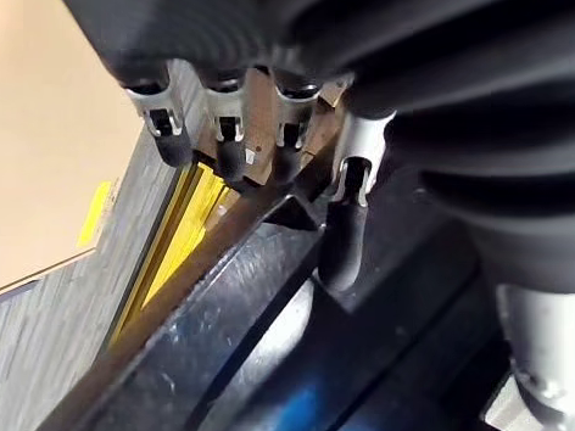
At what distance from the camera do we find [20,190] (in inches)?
15.19

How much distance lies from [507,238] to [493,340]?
0.192 metres

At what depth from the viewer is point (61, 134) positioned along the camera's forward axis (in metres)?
0.409

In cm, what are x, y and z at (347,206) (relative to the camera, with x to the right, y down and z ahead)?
(2.5, -0.3, 16.0)

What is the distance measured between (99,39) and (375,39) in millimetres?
60

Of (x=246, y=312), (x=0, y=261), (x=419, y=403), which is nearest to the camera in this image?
(x=246, y=312)

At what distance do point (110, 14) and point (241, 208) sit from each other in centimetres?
10.7

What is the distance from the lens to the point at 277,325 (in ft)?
0.643

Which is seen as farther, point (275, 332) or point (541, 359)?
point (275, 332)

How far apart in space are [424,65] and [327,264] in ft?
0.308

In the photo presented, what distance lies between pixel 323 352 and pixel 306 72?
171 millimetres

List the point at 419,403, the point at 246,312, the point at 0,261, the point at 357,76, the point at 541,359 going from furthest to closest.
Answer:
the point at 0,261 > the point at 419,403 > the point at 246,312 > the point at 541,359 > the point at 357,76

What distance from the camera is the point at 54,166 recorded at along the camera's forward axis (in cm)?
41.9

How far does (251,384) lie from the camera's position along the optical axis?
195mm

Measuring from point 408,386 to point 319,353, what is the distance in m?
0.073

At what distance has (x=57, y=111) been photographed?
39.2 centimetres

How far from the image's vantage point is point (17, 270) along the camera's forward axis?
0.440 metres

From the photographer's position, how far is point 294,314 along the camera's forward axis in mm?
200

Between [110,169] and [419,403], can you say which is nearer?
[419,403]

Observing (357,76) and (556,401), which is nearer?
(357,76)

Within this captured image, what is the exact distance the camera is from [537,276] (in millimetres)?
107

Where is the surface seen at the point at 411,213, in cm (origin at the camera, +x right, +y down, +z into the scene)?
(6.8, 0.0, 21.6)

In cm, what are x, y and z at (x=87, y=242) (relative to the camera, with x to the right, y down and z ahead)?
(-30.3, 4.2, 55.8)
